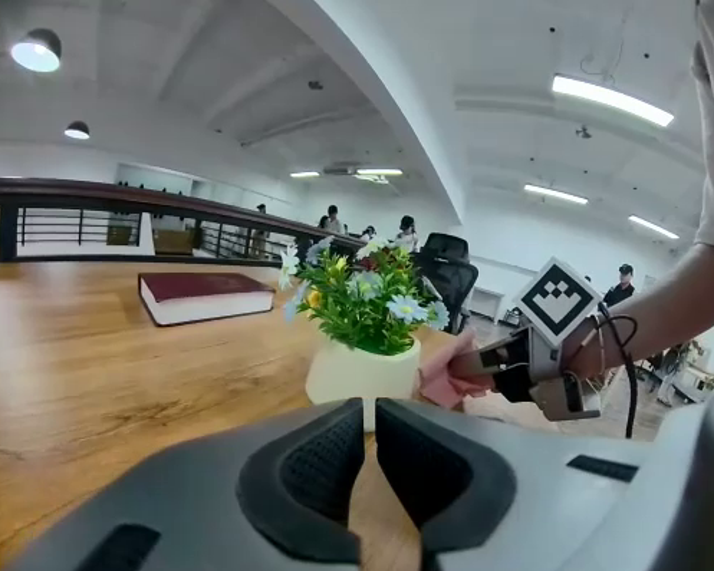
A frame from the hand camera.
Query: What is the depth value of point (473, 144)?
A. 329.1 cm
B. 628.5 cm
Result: A. 329.1 cm
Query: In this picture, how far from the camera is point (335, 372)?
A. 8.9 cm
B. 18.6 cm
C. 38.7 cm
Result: B. 18.6 cm
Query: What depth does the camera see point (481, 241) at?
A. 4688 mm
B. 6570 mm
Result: A. 4688 mm
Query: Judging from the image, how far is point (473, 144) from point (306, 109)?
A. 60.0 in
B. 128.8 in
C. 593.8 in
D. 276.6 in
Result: B. 128.8 in
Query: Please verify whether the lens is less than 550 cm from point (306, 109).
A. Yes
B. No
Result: A. Yes
